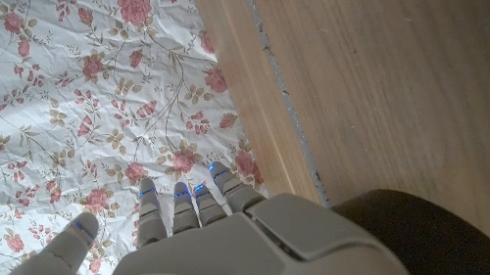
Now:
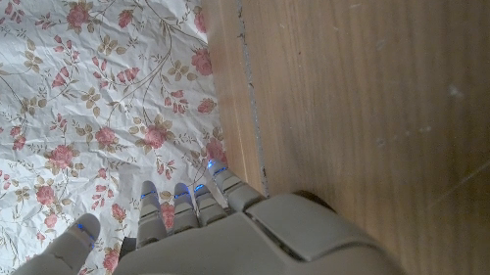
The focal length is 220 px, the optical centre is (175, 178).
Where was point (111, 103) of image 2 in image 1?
[135, 139]
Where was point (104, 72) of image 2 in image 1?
[124, 112]
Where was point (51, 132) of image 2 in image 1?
[83, 179]
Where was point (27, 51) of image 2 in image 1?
[52, 109]
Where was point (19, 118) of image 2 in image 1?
[52, 173]
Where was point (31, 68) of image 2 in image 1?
[57, 124]
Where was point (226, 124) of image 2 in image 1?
[254, 134]
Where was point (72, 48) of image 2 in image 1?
[91, 97]
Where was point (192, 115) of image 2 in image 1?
[215, 133]
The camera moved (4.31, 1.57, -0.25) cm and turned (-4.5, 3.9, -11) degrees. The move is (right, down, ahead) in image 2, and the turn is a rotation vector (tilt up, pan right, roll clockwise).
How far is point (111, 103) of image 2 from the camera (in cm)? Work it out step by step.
Same point in image 1: (135, 139)
Lens distortion: small, but non-square pixels can throw off triangulation
Estimated depth ≈ 54.6 cm
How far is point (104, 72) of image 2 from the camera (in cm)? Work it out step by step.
Same point in image 1: (124, 112)
Lens distortion: small, but non-square pixels can throw off triangulation
Estimated depth ≈ 54.1 cm
